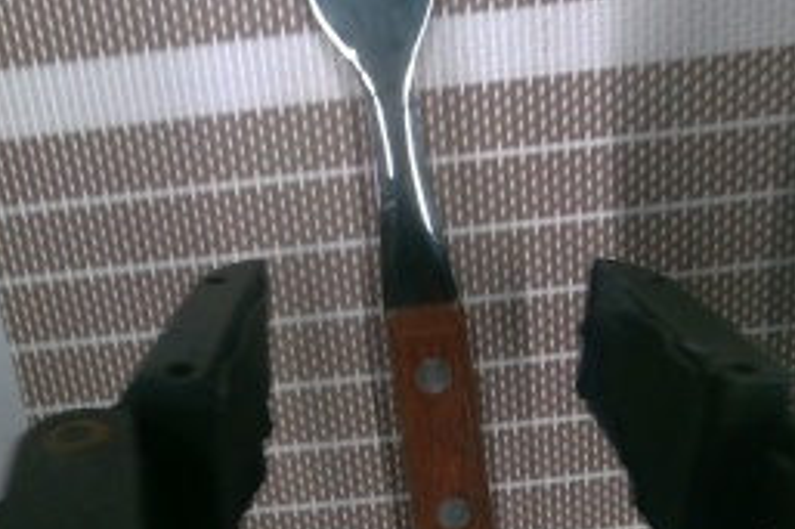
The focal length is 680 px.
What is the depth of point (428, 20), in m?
0.111
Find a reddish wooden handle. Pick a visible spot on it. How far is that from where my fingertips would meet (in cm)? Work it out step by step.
Where the fingertips would meet: at (420, 308), depth ≈ 11.2 cm
Reddish wooden handle: at (425, 329), depth ≈ 11.5 cm
Ahead = object depth − fingertip depth = 11.5 − 11.2 = 0.3 cm
Right of the fingertips ≈ 0.1 cm
Down from the fingertips ≈ 0.4 cm
Total distance = √(ahead² + right² + down²) = √(0.3² + 0.1² + 0.4²) = 0.5 cm
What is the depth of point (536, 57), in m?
0.113
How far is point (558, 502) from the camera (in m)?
0.135
